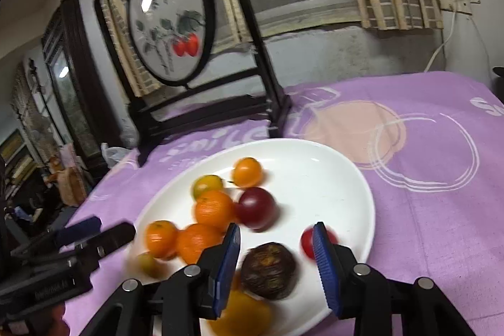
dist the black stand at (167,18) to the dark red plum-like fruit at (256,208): 37.0cm.
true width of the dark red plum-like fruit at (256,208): 3.8cm.
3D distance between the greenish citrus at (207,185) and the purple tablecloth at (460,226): 25.6cm.
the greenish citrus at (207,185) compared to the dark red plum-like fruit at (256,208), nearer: The dark red plum-like fruit.
